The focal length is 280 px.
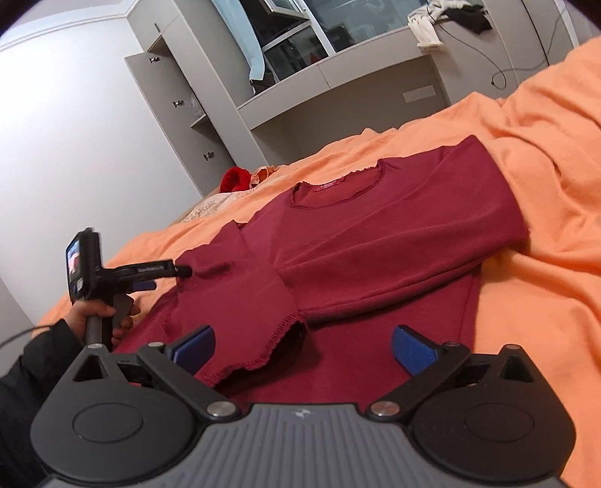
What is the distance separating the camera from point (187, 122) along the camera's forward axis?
201.8 cm

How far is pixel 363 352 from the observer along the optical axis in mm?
157

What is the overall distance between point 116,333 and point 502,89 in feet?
6.095

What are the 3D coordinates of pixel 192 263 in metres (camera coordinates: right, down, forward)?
(-0.170, 0.002, 0.396)

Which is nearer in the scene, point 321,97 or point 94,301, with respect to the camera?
point 94,301

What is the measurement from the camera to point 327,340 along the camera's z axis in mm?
175

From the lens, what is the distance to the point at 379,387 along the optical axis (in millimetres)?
132

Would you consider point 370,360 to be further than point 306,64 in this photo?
No

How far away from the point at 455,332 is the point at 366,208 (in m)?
0.201

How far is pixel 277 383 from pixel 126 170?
2.046m

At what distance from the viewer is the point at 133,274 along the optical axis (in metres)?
0.318

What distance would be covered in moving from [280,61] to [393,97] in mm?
1097

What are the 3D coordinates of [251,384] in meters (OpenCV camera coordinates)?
(-0.034, 0.077, 0.162)

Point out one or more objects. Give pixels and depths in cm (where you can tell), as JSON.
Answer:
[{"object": "pale patterned cloth", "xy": [210, 207]}, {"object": "dark red long-sleeved shirt", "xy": [375, 240]}, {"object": "orange bedsheet", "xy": [544, 262], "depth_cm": 12.8}, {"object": "sleeve cuff", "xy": [262, 353]}]

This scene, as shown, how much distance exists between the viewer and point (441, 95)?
5.324 feet

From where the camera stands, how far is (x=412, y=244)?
191mm

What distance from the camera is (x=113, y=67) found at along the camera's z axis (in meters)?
1.402

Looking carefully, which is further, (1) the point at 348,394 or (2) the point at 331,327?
(2) the point at 331,327
